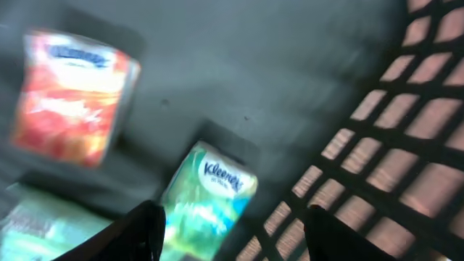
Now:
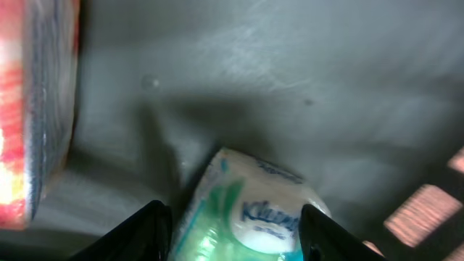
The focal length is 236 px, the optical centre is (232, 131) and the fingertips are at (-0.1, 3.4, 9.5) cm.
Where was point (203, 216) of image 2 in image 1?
[184, 170]
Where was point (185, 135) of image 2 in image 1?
[179, 133]
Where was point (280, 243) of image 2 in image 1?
[225, 189]
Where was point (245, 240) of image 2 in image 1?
[205, 184]
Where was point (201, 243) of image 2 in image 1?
[182, 184]
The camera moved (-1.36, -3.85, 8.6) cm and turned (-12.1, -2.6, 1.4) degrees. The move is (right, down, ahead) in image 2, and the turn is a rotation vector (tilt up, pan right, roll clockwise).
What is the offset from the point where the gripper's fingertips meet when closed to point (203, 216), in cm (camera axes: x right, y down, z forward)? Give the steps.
Match in image 1: (184, 170)
Lens distortion: small
Corrected for the turn = (184, 170) rotated by (12.1, 2.6, -1.4) degrees = (196, 121)
Shift in y = 121 - 216 = -95 px
Pixels from centre = 121 - 131 = -10 px
Depth = (focal length · move down - pixels from centre · move ahead) / shift = (236 · (-3.85) - (-10) · 8.6) / (-95) = (-908.6 - (-86)) / (-95) = -822.6 / (-95) = 8.7 cm
Right of the camera = (x - centre x) · depth / focal length = (203 - 232) · 8.7 / 236 = -1.1 cm
Down from the camera = (y - centre y) · depth / focal length = (216 - 131) · 8.7 / 236 = 3.1 cm
Offset = (right, down, depth) - fingertips = (-1.1, 3.1, 8.7) - (-0.1, 3.4, 9.5) = (-1.0, -0.3, -0.8) cm
Would the fingertips close on that exact spot? yes
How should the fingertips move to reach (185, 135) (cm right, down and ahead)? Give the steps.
Match in image 1: (179, 133)
Lens distortion: small
Corrected for the turn = (179, 133) rotated by (12.1, 2.6, -1.4) degrees = (189, 84)
Shift in y = 84 - 135 = -51 px
Pixels from centre = 84 - 131 = -47 px
Depth = (focal length · move down - pixels from centre · move ahead) / shift = (236 · (-3.85) - (-47) · 8.6) / (-51) = (-908.6 - (-404.2)) / (-51) = -504.4 / (-51) = 9.9 cm
Right of the camera = (x - centre x) · depth / focal length = (185 - 232) · 9.9 / 236 = -2.0 cm
Down from the camera = (y - centre y) · depth / focal length = (135 - 131) · 9.9 / 236 = 0.2 cm
Offset = (right, down, depth) - fingertips = (-2.0, 0.2, 9.9) - (-0.1, 3.4, 9.5) = (-1.9, -3.2, 0.4) cm
Would the fingertips close on that exact spot? no
